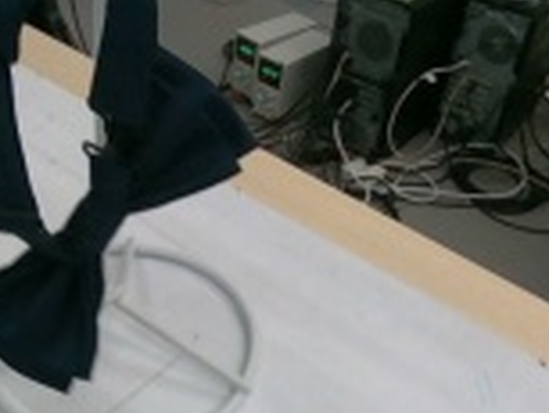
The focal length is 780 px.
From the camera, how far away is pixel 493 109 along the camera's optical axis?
5.785 feet

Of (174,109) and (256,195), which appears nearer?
(174,109)

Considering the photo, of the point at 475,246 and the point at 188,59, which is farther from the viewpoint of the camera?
the point at 188,59

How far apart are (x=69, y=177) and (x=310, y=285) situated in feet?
0.549

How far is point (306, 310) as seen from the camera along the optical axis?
407mm

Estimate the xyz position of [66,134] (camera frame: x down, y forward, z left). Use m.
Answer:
(-0.048, 0.515, 0.140)

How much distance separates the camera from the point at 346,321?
404 millimetres

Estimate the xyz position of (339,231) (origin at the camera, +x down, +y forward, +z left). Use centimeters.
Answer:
(1.6, 49.8, -3.9)

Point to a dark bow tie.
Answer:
[91, 159]

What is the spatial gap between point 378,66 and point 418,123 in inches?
8.28

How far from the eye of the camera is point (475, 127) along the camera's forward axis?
5.915 ft

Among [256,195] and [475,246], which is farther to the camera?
[475,246]

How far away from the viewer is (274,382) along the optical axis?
0.365m

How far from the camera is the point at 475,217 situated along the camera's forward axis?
5.395 feet

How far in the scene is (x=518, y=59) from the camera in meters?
1.702

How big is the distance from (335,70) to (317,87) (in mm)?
102

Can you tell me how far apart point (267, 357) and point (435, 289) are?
0.436ft

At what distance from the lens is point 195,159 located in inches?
9.78
